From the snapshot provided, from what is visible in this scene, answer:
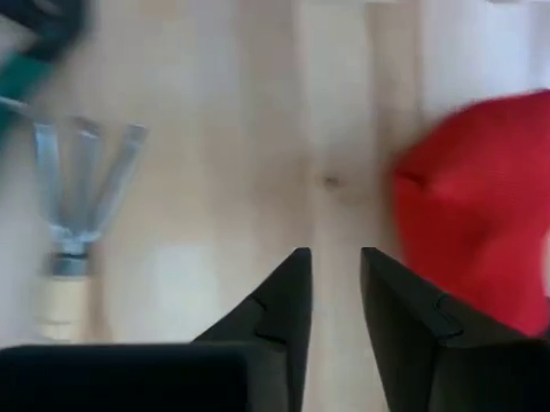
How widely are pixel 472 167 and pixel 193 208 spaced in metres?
0.11

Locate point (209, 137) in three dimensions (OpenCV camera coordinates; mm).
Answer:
(-27, -28, 156)

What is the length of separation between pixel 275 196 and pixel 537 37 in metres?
0.15

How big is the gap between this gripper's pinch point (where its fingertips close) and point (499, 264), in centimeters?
6.2

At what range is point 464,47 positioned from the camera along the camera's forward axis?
163 mm

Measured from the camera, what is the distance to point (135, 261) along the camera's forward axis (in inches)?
6.35

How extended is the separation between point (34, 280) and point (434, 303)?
0.15m

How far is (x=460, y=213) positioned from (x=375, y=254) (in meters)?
0.04

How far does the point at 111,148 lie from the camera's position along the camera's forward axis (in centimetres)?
15.1

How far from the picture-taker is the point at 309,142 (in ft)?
0.53

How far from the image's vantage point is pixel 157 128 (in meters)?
0.15

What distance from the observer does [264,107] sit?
15.6 cm

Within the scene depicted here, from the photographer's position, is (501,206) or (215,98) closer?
(501,206)

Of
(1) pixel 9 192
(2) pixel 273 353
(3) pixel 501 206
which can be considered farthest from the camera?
(1) pixel 9 192

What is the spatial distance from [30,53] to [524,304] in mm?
201

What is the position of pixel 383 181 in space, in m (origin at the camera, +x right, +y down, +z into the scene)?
(0.050, -0.011, 0.170)

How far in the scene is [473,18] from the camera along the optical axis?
0.16 metres

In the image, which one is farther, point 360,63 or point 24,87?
point 360,63

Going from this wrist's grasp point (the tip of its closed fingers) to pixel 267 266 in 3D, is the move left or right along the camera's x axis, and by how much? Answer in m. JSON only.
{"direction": "left", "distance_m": 0.023}

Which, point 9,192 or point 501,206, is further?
point 9,192

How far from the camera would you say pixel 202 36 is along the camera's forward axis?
0.486ft

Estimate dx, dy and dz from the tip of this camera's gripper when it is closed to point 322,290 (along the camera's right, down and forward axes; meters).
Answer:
(0.003, 0.022, 0.068)

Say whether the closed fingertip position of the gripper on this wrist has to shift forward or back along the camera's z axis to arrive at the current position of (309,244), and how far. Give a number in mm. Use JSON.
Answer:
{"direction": "forward", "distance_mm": 63}

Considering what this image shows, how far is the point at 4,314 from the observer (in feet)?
0.51

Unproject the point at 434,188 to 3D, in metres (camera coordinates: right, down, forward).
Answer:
(0.054, -0.006, 0.121)

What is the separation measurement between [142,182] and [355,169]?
0.09m

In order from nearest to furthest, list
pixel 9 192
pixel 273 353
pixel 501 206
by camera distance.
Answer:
pixel 273 353
pixel 501 206
pixel 9 192
